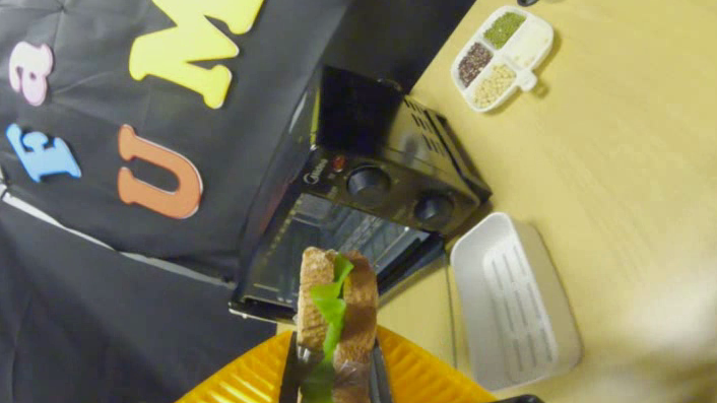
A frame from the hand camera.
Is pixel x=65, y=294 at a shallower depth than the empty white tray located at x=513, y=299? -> No
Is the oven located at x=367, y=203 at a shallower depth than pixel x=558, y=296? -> No
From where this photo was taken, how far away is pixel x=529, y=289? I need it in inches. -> 8.9 in
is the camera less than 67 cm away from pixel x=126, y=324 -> No
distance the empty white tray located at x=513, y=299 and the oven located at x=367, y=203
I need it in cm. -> 15.6 cm
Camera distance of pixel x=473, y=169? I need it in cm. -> 36.4 cm
